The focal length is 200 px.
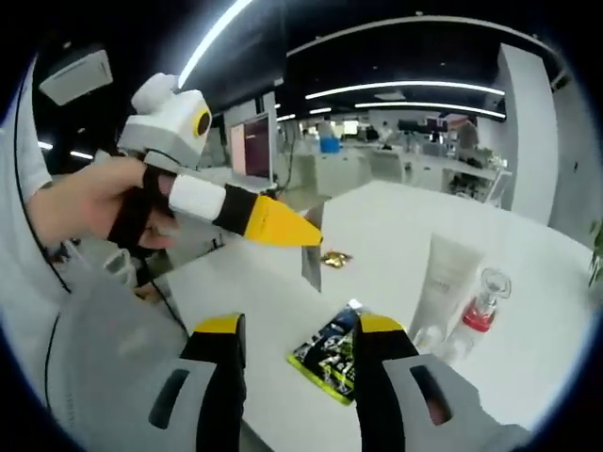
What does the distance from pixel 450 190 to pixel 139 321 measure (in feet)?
11.255

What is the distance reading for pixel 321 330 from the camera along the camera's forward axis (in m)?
0.288

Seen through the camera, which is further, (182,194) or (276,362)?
(276,362)

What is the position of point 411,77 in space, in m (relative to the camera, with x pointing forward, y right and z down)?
(2.881, 2.446, -3.240)

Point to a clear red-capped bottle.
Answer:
(480, 305)

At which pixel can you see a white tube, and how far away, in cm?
[448, 277], 14.9 cm

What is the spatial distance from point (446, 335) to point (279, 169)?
12.384 ft

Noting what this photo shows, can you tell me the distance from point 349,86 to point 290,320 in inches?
203.36

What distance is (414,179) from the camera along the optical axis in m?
2.046

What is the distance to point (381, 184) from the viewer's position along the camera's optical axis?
1.084 meters

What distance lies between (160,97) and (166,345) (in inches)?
13.84

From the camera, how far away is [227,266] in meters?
0.488

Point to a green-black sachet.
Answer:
(330, 363)

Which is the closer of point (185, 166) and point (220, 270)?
point (185, 166)

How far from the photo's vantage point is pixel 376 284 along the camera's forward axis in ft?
1.213

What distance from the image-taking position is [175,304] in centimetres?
35.7

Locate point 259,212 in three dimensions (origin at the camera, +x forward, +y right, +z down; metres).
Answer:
(0.111, -0.022, -0.008)

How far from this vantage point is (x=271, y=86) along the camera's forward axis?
41.8cm

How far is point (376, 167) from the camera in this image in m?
1.942

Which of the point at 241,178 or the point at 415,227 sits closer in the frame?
the point at 415,227
